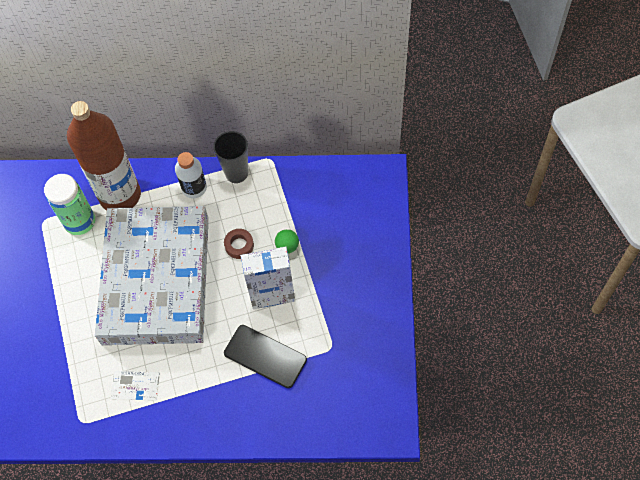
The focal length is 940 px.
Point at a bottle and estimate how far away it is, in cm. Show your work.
Position in the image: (102, 158)
Edge pixels: (81, 166), (122, 145)
Apparent size = √((122 - 81)² + (166 - 145)²) = 46 px
Real size ≈ 8.4 cm
Distance from the camera = focal length · real size / apparent size = 940 · 8.4 / 46 = 171.7 cm
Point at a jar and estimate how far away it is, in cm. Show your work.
Position in the image: (69, 204)
Edge pixels: (55, 212), (84, 196)
Apparent size = √((84 - 55)² + (212 - 196)²) = 33 px
Real size ≈ 6.2 cm
Distance from the camera = focal length · real size / apparent size = 940 · 6.2 / 33 = 176.6 cm
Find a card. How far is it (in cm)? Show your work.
Position in the image: (135, 385)
Edge pixels: (112, 385), (157, 385)
Apparent size = 157 - 112 = 45 px
Real size ≈ 8.4 cm
Distance from the camera = focal length · real size / apparent size = 940 · 8.4 / 45 = 175.5 cm
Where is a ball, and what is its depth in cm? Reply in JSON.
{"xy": [287, 240], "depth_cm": 181.1}
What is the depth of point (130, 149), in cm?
239.4
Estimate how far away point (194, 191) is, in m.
1.887
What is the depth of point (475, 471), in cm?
247.9
